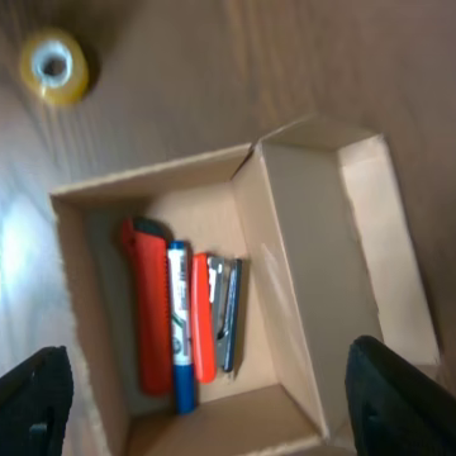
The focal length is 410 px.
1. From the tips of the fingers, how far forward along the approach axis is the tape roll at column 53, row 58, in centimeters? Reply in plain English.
Along where the gripper points, the separation between its tips and the tape roll at column 53, row 58 is 30.6 cm.
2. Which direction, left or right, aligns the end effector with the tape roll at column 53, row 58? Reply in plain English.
To center on the tape roll at column 53, row 58, the arm must translate left.
